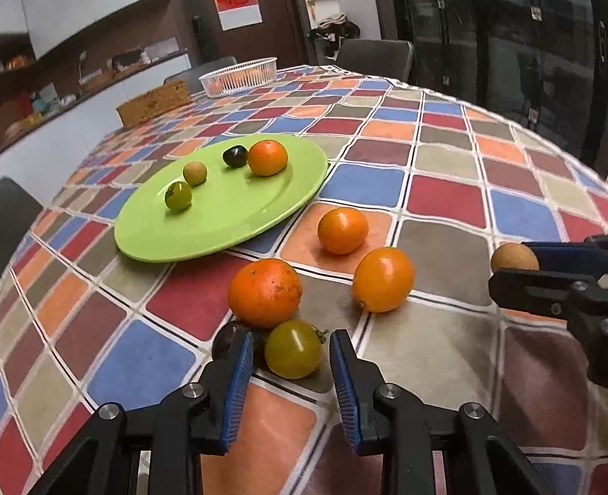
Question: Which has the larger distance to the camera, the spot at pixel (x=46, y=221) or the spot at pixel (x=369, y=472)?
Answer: The spot at pixel (x=46, y=221).

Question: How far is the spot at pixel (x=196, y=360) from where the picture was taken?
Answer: It's about 14.7 centimeters away.

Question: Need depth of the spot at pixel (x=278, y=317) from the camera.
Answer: Roughly 14.1 centimeters from the viewpoint.

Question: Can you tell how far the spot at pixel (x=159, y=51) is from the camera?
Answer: The camera is 150.7 centimeters from the spot at pixel (x=159, y=51).

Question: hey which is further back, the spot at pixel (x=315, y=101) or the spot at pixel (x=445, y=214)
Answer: Looks like the spot at pixel (x=315, y=101).

